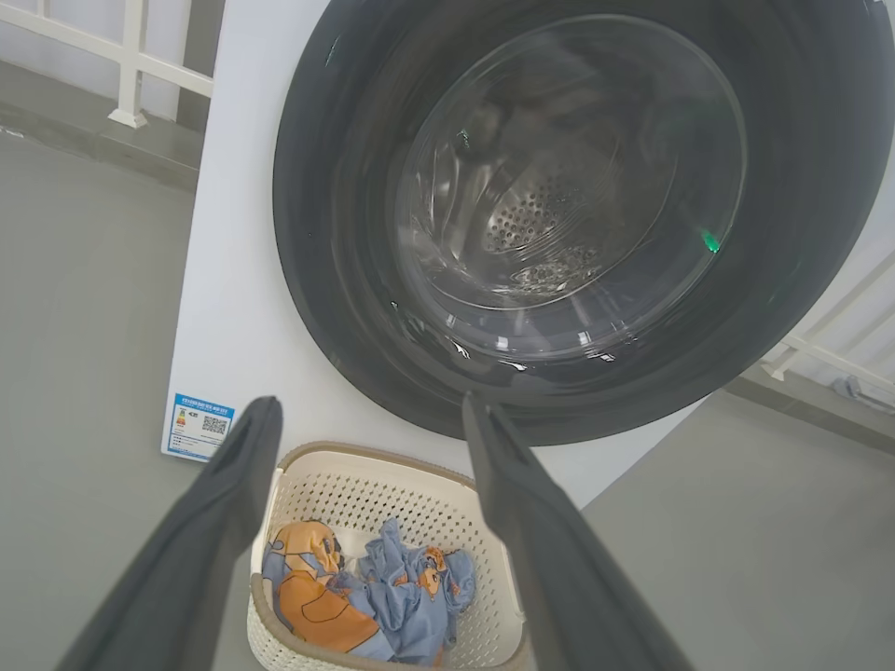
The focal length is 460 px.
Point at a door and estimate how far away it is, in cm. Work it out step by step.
Pixel: (331, 280)
Edge pixels: (273, 223), (866, 223)
Span in pixels = 866 - 273 = 593 px
Physical span: about 46.2 cm
Depth = focal length * physical span / span in pixels = 460 * 46.2 / 593 = 35.8 cm
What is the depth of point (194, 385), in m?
0.491
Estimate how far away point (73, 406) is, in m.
0.585
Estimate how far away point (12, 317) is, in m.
0.651
